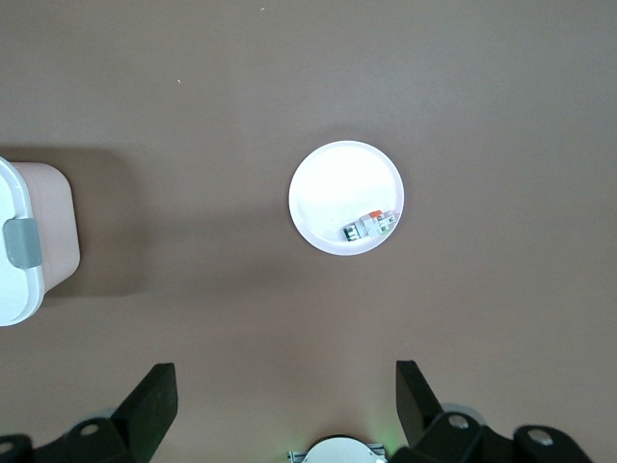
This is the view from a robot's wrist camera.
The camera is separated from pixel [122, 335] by 26.5 inches.
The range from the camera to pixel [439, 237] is 24.8 inches.
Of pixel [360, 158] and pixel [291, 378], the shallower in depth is pixel [360, 158].
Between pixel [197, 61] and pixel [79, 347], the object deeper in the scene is pixel [79, 347].
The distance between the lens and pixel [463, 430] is 3.9 inches.
